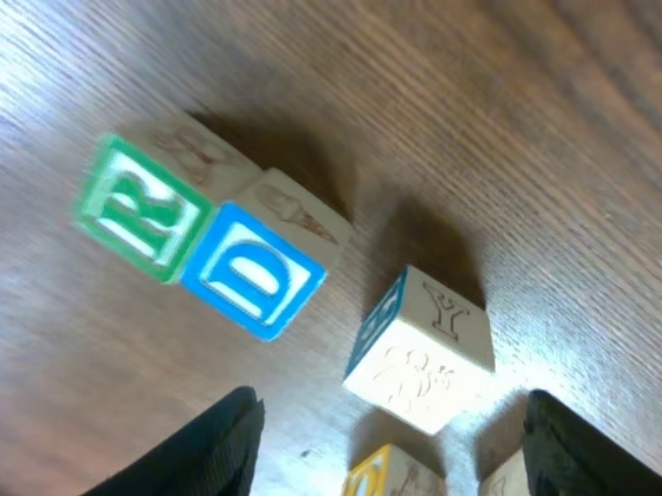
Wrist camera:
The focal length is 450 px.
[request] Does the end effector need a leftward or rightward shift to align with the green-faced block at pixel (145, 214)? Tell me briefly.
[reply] Hmm, left.
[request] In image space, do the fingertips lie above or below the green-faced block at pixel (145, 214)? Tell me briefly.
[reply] The fingertips appear below the green-faced block at pixel (145, 214) in the frame.
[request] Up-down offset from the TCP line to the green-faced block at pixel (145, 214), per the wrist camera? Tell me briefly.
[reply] 1.3 inches up relative to the gripper axis.
